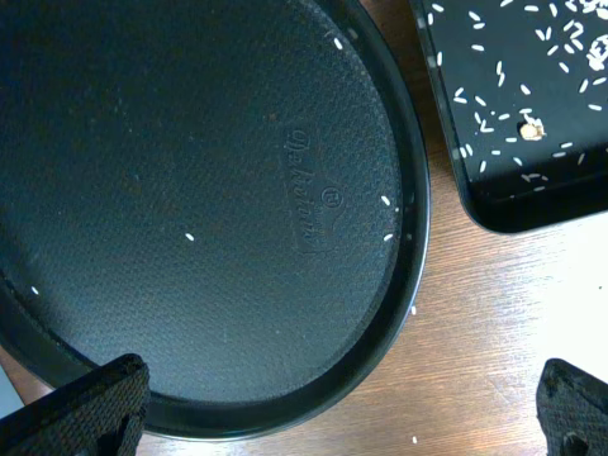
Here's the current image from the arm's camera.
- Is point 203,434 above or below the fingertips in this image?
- below
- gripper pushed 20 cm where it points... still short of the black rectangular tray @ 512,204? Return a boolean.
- false
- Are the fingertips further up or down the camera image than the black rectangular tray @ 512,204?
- down
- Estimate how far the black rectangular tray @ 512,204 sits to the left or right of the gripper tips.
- right by 10.1 cm
